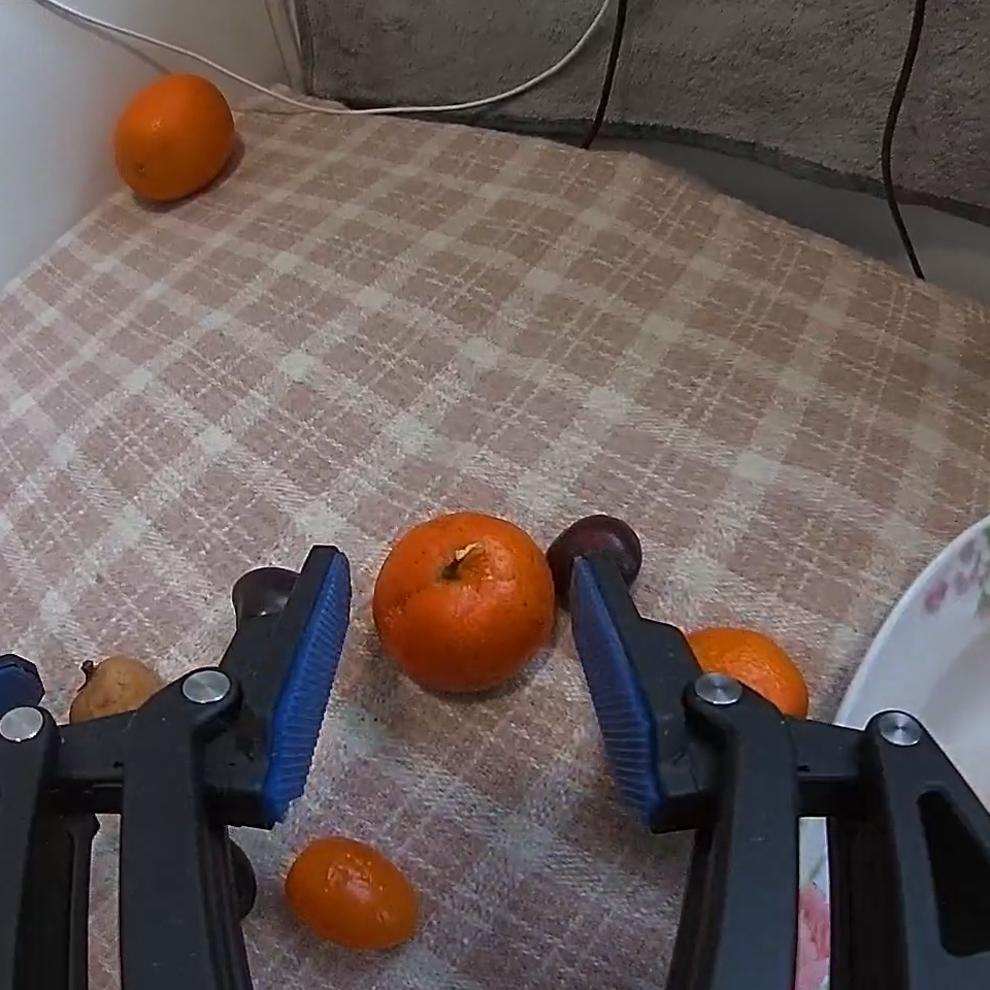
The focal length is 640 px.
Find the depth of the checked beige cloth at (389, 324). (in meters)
0.220m

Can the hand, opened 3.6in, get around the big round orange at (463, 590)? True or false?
True

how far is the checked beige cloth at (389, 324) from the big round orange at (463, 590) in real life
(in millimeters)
119mm

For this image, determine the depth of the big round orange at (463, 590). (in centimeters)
12.4cm

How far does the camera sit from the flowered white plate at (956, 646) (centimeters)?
10.4cm

